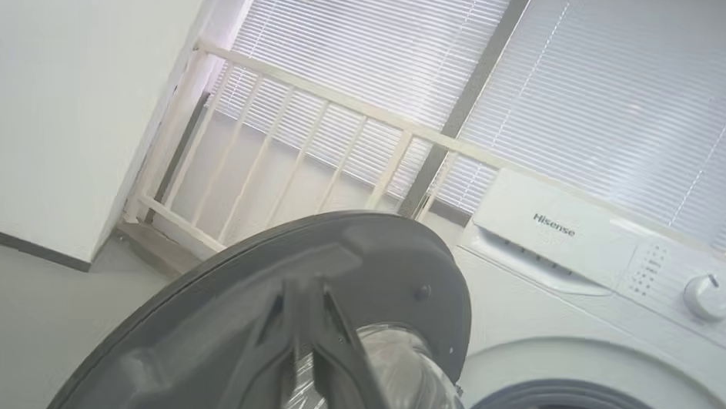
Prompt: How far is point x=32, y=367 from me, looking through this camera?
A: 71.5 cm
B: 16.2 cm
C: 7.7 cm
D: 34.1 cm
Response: A

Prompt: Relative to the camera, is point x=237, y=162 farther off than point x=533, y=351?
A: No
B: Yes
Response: B

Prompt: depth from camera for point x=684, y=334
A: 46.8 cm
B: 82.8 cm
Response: A

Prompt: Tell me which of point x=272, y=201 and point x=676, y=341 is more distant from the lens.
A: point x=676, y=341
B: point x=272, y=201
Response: B

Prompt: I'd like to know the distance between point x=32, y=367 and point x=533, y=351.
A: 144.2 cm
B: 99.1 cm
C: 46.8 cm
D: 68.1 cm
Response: B

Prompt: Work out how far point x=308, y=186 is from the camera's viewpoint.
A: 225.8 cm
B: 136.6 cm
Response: B

